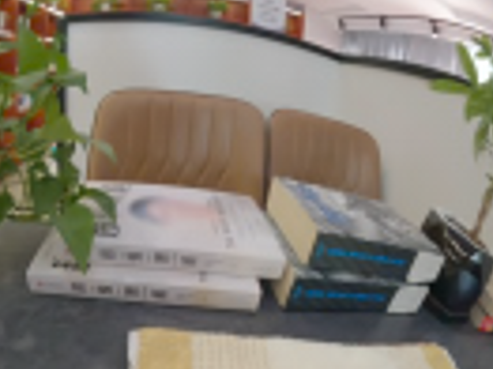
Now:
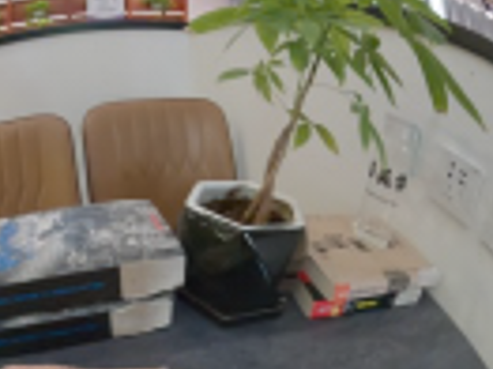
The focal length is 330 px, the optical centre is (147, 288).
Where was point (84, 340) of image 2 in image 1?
[368, 310]
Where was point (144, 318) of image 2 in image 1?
[411, 300]
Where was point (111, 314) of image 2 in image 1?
[397, 291]
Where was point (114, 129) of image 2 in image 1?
[294, 134]
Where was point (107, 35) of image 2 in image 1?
[269, 44]
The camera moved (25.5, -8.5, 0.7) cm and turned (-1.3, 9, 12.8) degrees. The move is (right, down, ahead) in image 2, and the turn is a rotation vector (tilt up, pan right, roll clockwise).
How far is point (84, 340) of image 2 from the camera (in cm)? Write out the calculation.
Match in image 1: (368, 310)
Lens distortion: too large to triangulate
Depth by eye ≈ 32.7 cm
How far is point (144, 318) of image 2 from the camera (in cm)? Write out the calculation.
Match in image 1: (411, 300)
Lens distortion: too large to triangulate
Depth by eye ≈ 33.1 cm
